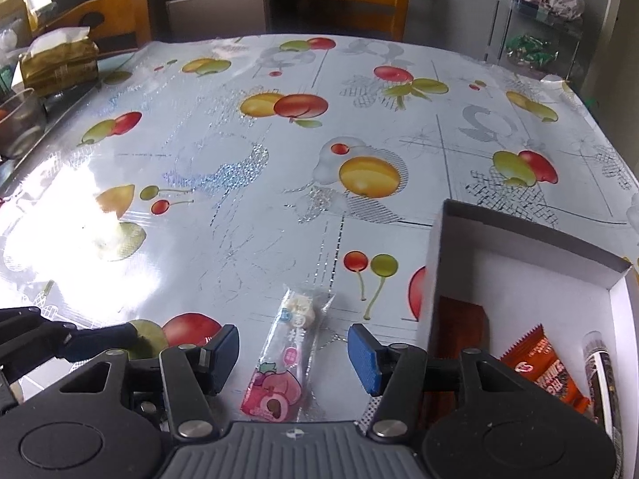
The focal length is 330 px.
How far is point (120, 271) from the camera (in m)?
0.24
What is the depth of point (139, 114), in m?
0.38
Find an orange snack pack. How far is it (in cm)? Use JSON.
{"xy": [531, 357], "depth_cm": 16.2}
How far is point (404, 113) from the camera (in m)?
0.34
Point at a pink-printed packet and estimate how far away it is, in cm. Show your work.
Location: (278, 382)
Edge pixels: (264, 345), (311, 361)
Size in pixels = sqrt((311 - 264)^2 + (361 - 345)^2) = 50 px
Real size: about 3.0 cm
Depth = focal length * real size / size in pixels = 330 * 3.0 / 50 = 19.8 cm
